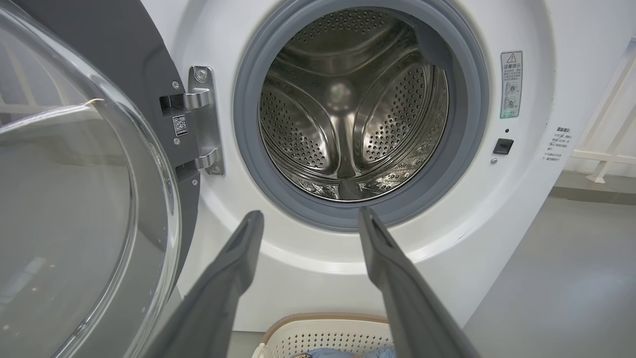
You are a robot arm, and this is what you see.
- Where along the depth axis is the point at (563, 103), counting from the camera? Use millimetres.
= 269
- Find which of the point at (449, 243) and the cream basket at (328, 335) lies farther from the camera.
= cream basket at (328, 335)
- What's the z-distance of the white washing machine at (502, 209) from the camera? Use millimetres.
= 339
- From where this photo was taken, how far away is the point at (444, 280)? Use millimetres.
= 409
